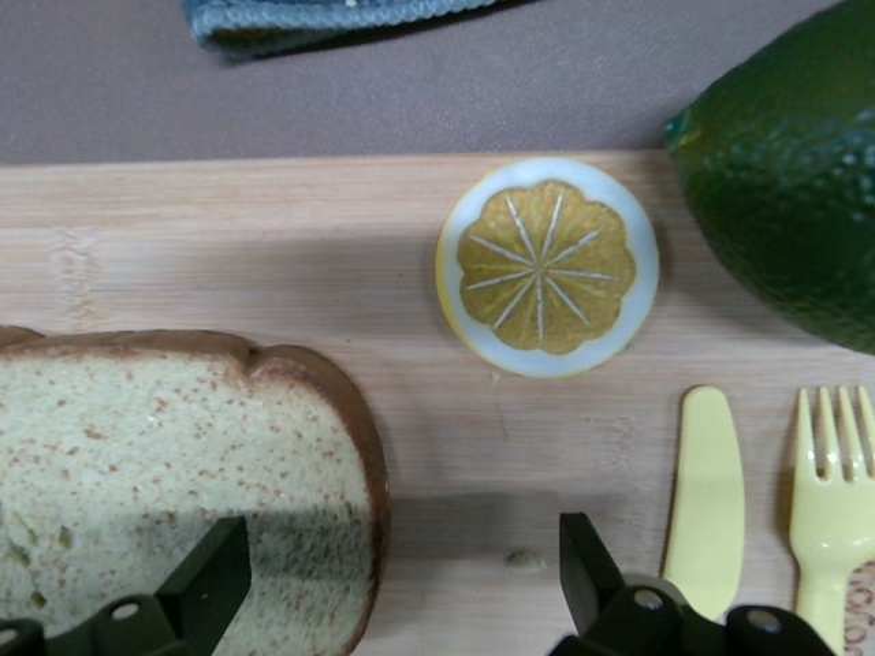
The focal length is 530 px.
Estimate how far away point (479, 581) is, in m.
0.167
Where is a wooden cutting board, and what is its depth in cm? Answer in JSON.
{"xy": [302, 252], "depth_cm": 14.7}
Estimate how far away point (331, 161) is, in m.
0.140
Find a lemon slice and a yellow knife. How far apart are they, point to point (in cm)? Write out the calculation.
Lemon slice: at (548, 263), depth: about 13.9 cm
Yellow knife: at (706, 533), depth: about 15.6 cm
Difference in the image plane: about 9.3 cm
Depth difference = 15.6 - 13.9 = 1.7 cm
Straight-line distance = sqrt(difference in the image plane^2 + depth difference^2) = sqrt(9.3^2 + 1.7^2) = 9.5 cm
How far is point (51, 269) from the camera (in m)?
0.154
